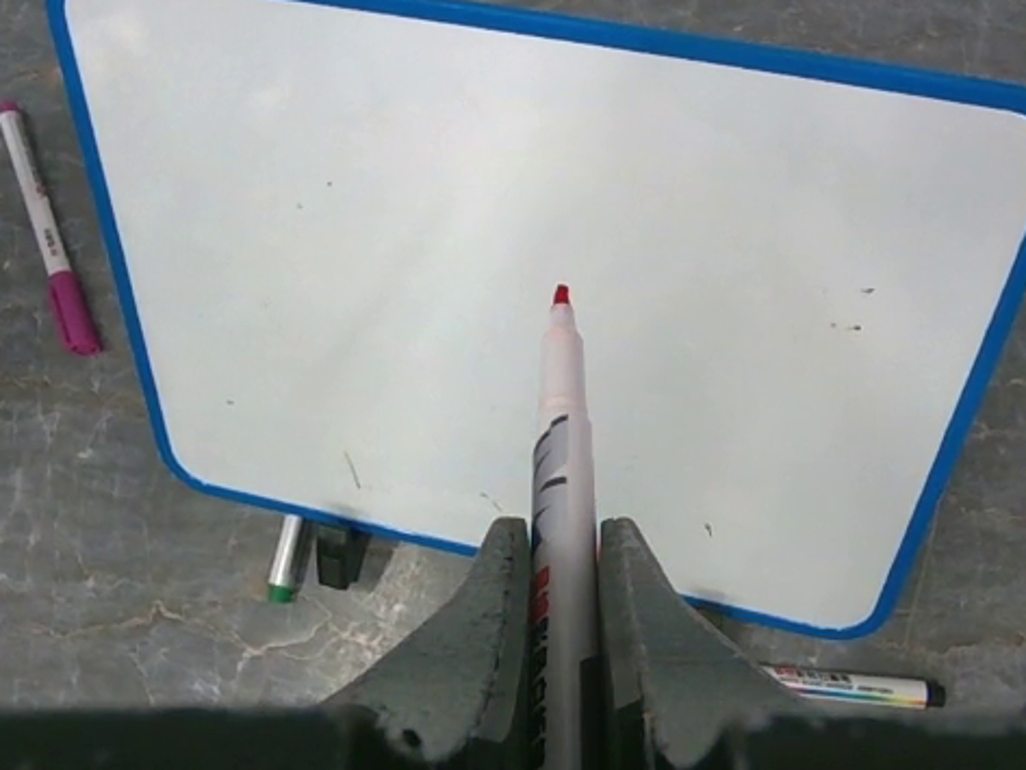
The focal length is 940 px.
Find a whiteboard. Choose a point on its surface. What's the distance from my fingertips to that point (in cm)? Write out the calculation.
Where the fingertips would meet: at (574, 538), depth: about 14.9 cm
Whiteboard: at (385, 157), depth: about 29.2 cm
Ahead = object depth - fingertip depth = 29.2 - 14.9 = 14.3 cm
Right of the fingertips: about -6.0 cm
Down from the fingertips: about -10.3 cm
Total distance = sqrt(ahead^2 + right^2 + down^2) = sqrt(14.3^2 + (-6.0)^2 + (-10.3)^2) = 18.6 cm
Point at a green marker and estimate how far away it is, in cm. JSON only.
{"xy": [289, 558], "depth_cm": 40.0}
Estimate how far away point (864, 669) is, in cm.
37.7
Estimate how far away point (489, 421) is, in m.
0.344
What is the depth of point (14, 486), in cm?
42.7
